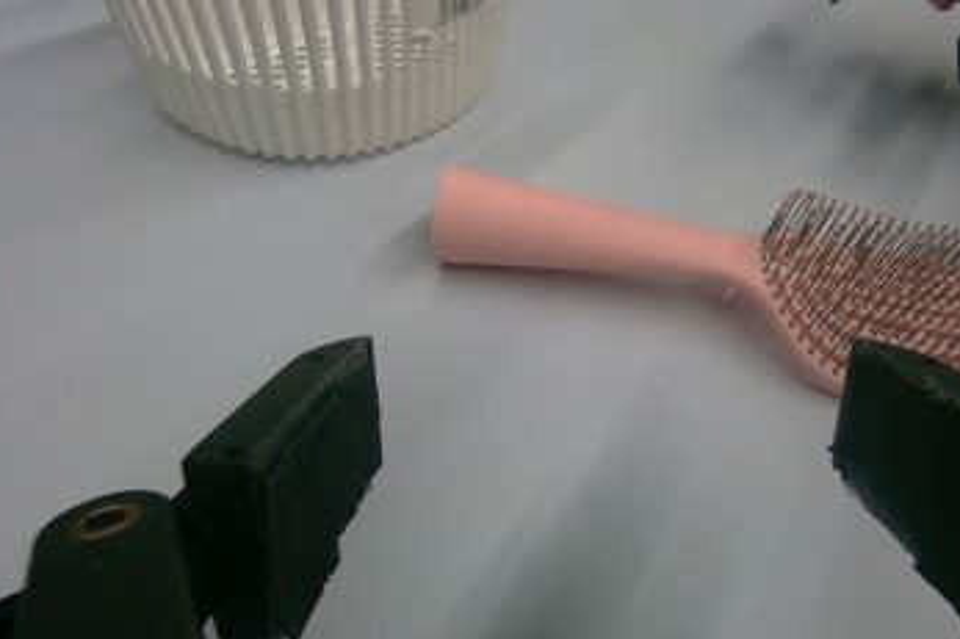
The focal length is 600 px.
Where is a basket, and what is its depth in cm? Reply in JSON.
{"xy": [308, 70], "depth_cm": 19.4}
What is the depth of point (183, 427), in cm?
15.5
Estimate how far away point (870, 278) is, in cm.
21.2
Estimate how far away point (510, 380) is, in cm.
17.9
